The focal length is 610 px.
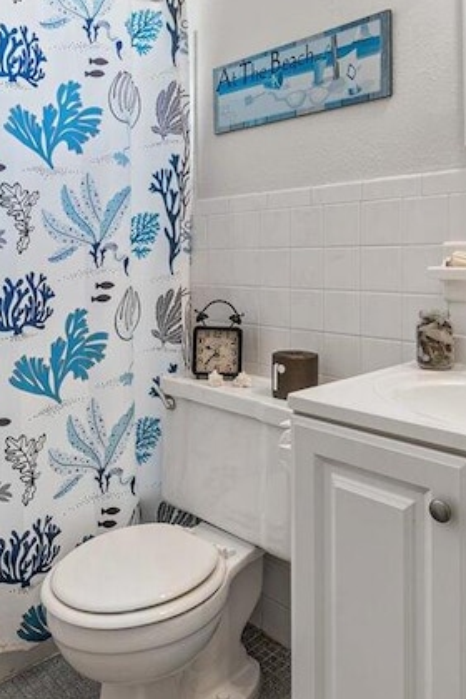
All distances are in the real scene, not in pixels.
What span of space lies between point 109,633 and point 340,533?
541mm

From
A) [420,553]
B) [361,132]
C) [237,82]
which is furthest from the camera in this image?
[237,82]

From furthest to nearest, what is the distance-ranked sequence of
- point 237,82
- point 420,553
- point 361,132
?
point 237,82 > point 361,132 > point 420,553

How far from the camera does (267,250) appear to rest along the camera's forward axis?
1730 millimetres

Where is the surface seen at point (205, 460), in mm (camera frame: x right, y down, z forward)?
(-80, 279, 1746)

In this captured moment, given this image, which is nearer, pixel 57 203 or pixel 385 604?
pixel 385 604

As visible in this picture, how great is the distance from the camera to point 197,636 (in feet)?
4.61

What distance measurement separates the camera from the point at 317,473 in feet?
3.47

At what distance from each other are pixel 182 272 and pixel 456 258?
909 millimetres

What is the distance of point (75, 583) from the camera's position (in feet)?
4.56

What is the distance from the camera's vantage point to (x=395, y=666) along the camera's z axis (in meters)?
0.99

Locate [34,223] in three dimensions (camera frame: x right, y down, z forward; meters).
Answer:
(-0.53, -0.35, 1.56)

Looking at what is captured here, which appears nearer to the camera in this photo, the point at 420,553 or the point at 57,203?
the point at 420,553

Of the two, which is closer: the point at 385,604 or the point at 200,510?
the point at 385,604

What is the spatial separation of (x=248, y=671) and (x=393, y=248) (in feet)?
3.77

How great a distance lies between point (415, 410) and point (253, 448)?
0.66 metres

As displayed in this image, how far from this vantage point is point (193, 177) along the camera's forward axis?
1.94 metres

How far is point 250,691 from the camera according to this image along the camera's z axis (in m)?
1.68

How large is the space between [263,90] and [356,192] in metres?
0.45

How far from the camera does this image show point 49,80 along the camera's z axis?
1533mm

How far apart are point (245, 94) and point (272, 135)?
164mm

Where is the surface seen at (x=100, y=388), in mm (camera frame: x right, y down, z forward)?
(-383, 90, 1772)

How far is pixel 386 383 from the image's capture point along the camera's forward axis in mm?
1186
